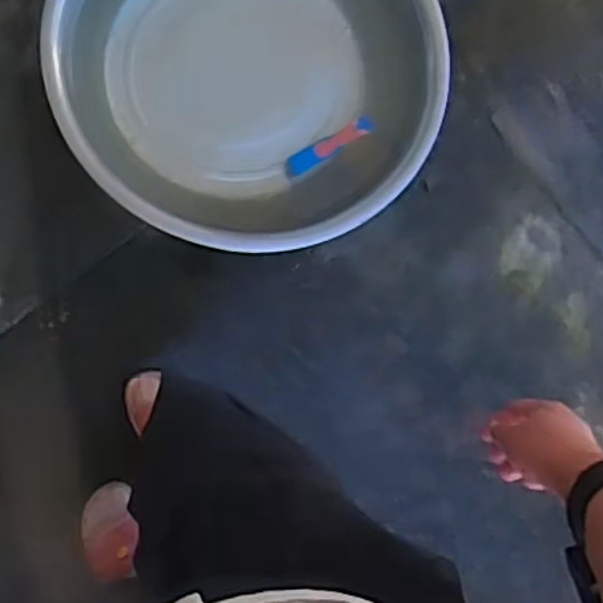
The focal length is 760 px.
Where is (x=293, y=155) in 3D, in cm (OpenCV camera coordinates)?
(-1.8, -26.1, 134.8)

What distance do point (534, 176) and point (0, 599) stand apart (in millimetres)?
1205

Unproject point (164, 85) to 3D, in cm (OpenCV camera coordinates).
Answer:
(-24.0, -37.8, 128.6)

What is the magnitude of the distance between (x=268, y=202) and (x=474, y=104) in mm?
451

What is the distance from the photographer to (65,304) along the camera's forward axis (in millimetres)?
1289

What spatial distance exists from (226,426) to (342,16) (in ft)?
2.626

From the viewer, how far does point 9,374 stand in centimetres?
125.2

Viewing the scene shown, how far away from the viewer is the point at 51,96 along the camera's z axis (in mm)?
1162

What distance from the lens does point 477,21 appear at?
1.483 m

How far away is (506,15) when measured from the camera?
1502mm

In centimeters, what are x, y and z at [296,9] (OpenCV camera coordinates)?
(-1.0, -50.3, 128.4)

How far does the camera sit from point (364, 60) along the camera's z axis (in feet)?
4.280

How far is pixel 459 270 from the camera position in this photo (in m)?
1.465

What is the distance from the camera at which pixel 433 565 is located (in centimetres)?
57.3

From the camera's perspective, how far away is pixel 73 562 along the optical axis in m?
1.266
